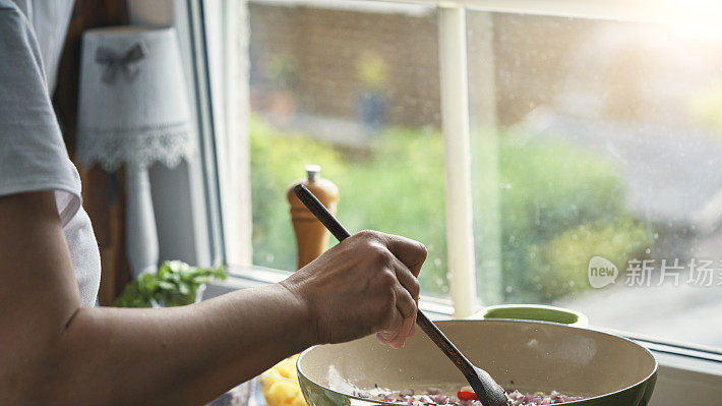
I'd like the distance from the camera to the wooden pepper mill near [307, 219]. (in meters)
1.739

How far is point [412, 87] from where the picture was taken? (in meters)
1.898

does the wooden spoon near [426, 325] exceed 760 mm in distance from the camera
Yes.

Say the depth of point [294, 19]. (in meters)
2.055

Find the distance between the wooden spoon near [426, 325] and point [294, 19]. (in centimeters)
84.4

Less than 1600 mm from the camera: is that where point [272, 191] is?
No.

